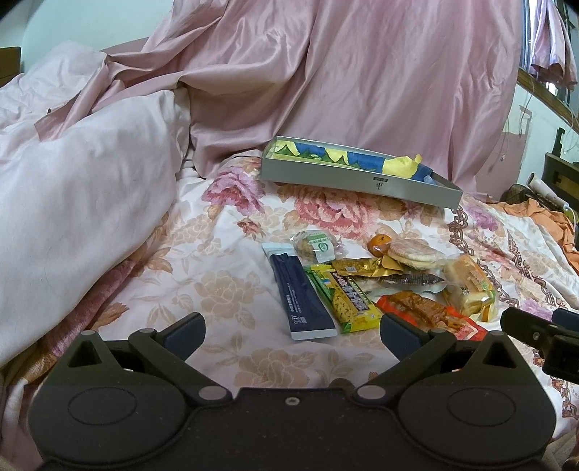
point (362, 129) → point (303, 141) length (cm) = 18.8
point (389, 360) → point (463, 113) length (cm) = 85.8
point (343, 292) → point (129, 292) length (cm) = 23.5
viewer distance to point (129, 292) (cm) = 24.3
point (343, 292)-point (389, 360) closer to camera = point (389, 360)
